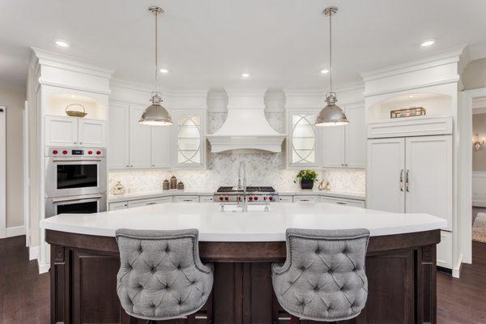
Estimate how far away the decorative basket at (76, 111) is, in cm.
365.4
